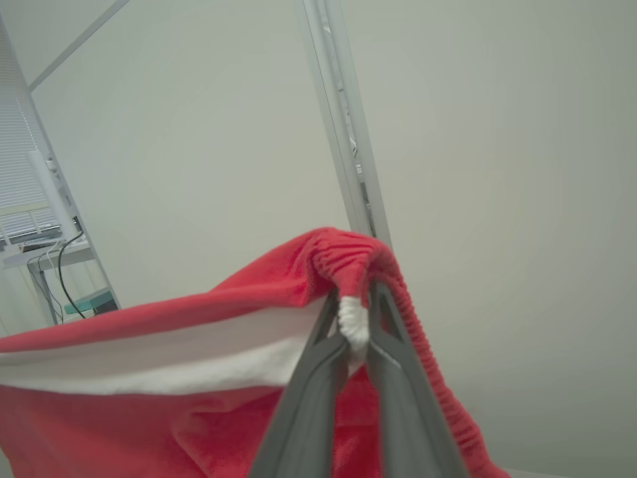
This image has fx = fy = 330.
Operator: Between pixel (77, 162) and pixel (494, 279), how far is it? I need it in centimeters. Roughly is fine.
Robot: 125
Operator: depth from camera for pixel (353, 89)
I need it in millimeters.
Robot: 578
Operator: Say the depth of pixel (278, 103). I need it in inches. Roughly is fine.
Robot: 27
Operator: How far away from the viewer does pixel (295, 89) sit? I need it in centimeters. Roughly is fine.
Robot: 64
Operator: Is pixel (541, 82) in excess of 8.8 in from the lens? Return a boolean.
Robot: True
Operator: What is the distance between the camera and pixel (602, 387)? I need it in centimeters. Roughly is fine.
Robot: 46
